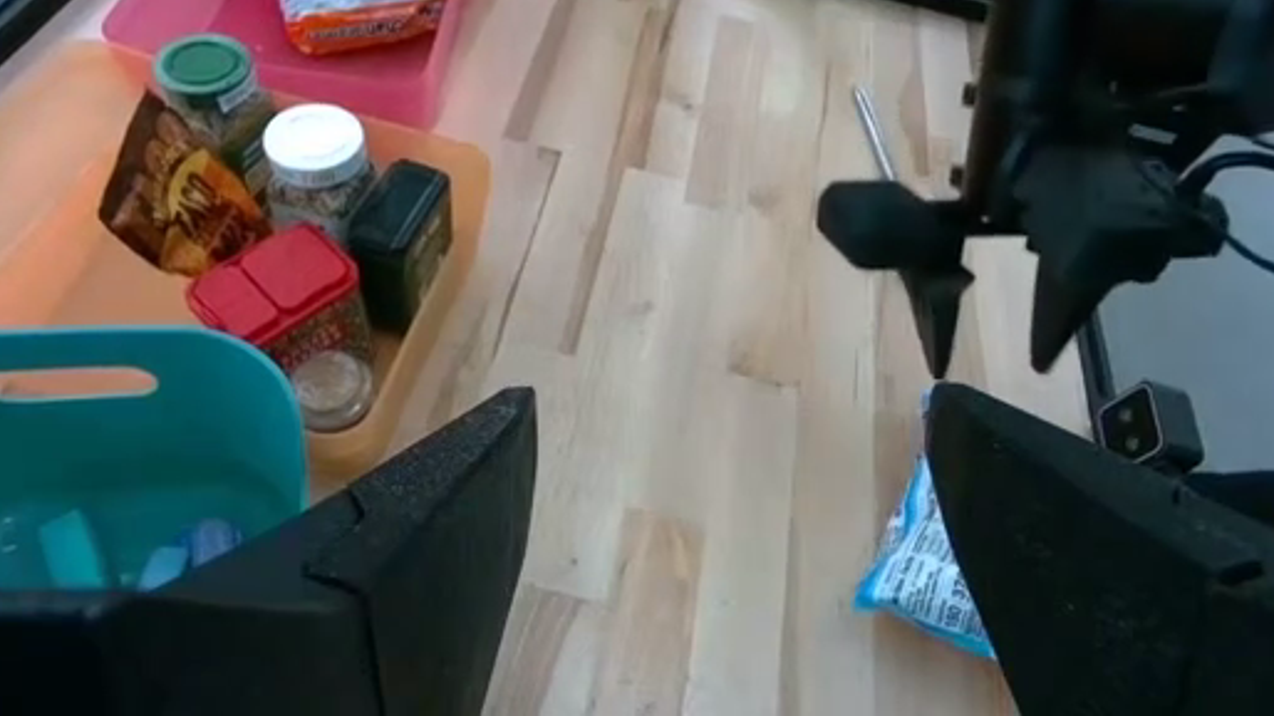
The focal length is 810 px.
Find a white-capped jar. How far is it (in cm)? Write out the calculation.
Position in the image: (323, 174)
Opposite edges: (318, 105), (318, 226)
Size in pixels = 226 - 105 = 121 px
Actual size ≈ 5.9 cm
Depth = focal length × actual size / size in pixels = 810 × 5.9 / 121 = 39.5 cm
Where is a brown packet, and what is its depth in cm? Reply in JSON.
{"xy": [179, 211], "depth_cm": 37.8}
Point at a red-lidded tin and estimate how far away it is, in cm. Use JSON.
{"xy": [273, 296], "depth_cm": 35.7}
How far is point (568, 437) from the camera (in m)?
0.432
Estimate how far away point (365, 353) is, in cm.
41.1
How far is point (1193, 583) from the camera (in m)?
0.061
